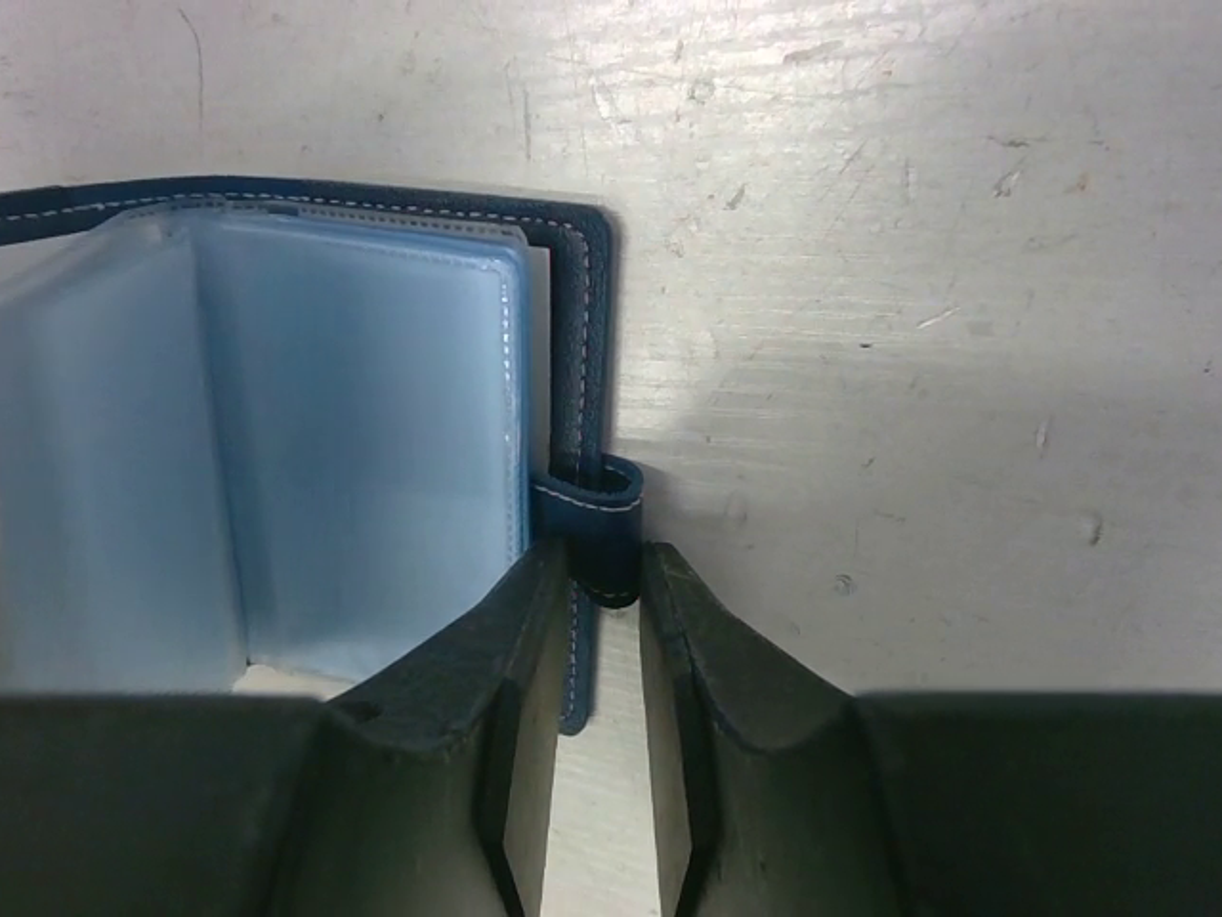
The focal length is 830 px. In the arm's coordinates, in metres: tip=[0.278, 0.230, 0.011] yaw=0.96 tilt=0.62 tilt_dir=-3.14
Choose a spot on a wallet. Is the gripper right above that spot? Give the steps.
Wallet: at (262, 402)
Where the gripper would land: (601, 558)
Error right in the picture ≈ -0.065 m
Error up in the picture ≈ 0.024 m
Picture right, in the arm's axes = (cos(yaw), sin(yaw)) = (cos(0.96), sin(0.96)) = (0.574, 0.819)
Picture up, in the arm's axes = (-sin(yaw), cos(yaw)) = (-0.819, 0.574)
Move = error right · picture right + error up · picture up = -0.065 · (0.574, 0.819) + 0.024 · (-0.819, 0.574) = (-0.057, -0.039) m
New position = tip + move = (0.278, 0.230) + (-0.057, -0.039) = (0.221, 0.191) m
Length of the move = √((-0.057)² + (-0.039)²) = 0.069 m
Lined up (within 0.02 m)? 0.069 ≥ 0.02, so no
